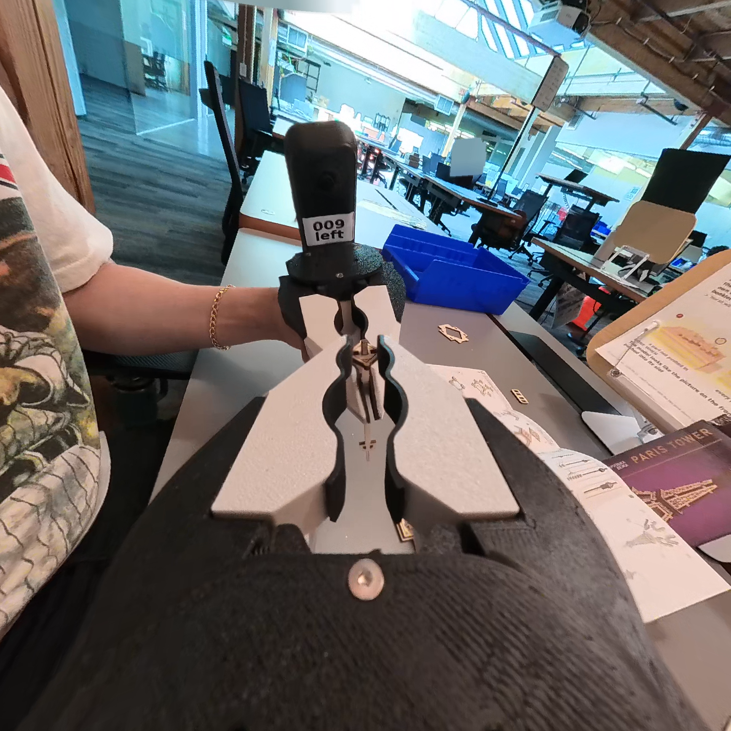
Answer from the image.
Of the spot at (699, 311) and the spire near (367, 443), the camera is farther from the spot at (699, 311).
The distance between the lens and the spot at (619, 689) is 39mm.
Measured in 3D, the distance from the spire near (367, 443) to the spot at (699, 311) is 481mm.
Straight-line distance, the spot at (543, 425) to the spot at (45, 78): 1008mm.
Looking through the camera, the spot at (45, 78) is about 530mm away.
